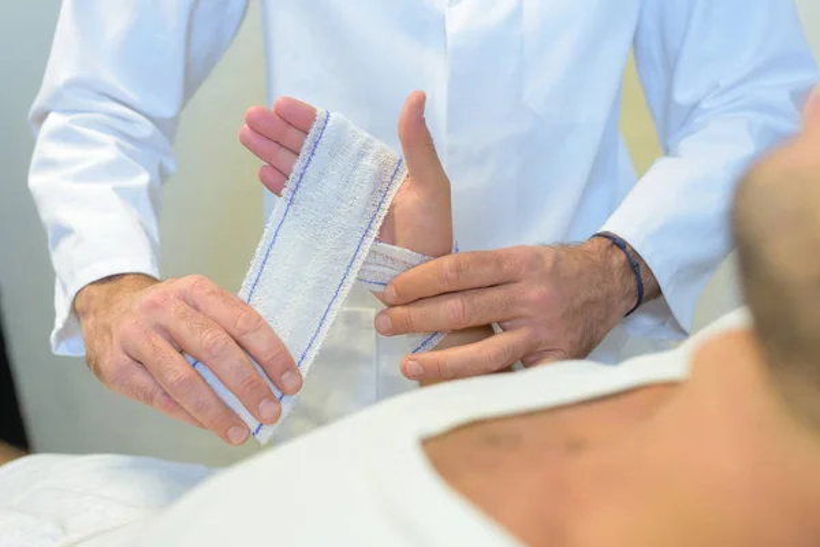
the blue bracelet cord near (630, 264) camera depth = 864 mm.
